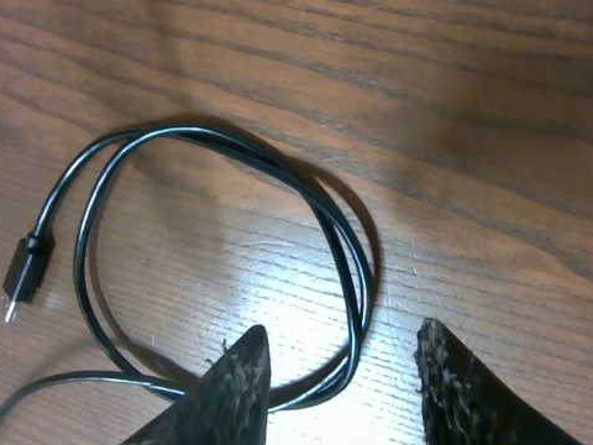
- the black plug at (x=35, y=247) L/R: Left.
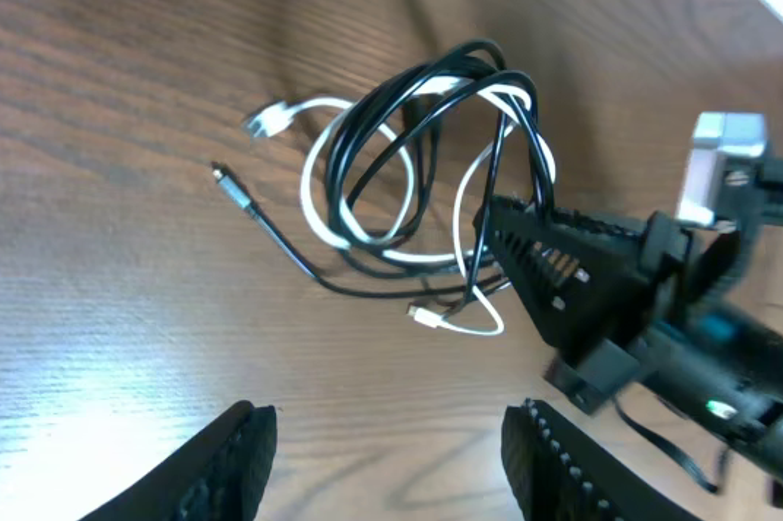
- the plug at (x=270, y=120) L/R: Left.
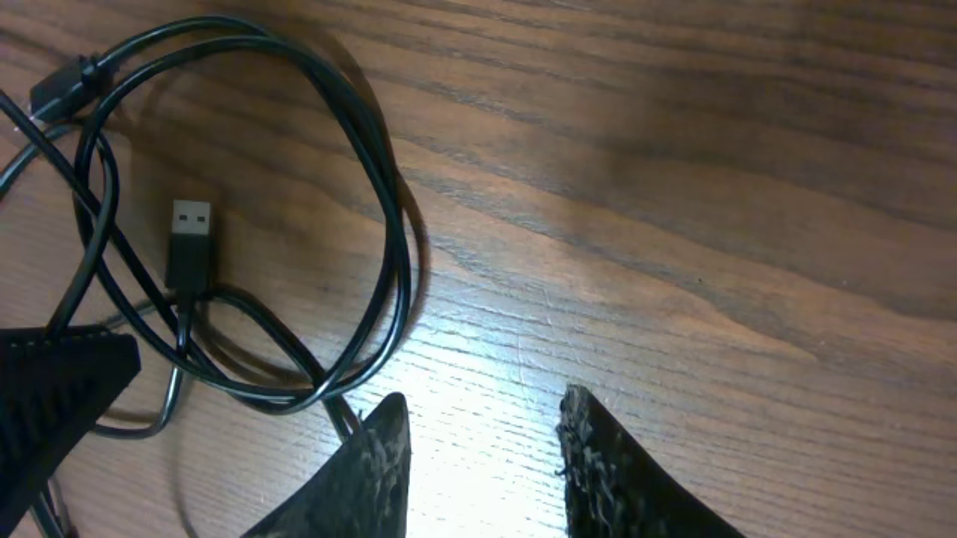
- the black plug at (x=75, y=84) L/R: Left.
